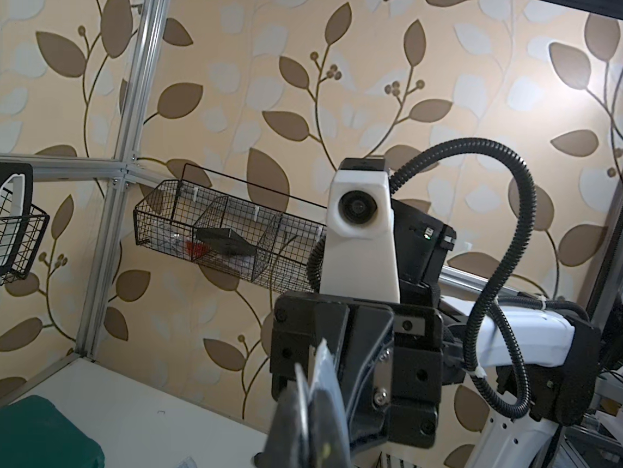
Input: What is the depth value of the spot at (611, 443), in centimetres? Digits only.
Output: 116.8
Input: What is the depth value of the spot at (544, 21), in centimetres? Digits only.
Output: 68.0
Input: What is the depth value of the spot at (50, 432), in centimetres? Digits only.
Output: 58.0
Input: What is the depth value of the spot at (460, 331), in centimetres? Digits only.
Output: 34.4
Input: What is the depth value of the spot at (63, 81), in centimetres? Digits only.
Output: 61.3
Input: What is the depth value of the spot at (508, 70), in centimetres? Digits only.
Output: 70.1
